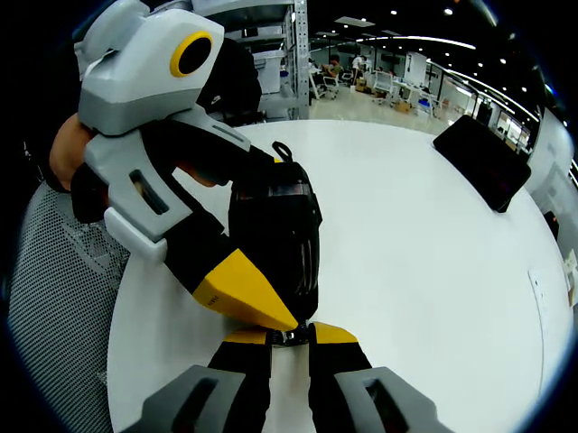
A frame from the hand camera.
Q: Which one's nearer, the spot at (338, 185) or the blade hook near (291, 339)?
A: The blade hook near (291, 339)
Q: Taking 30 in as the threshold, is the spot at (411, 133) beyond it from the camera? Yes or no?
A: No
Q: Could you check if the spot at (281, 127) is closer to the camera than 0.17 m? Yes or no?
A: No
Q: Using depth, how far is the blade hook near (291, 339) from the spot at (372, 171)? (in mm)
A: 242 mm
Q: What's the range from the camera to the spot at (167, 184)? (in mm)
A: 76 mm
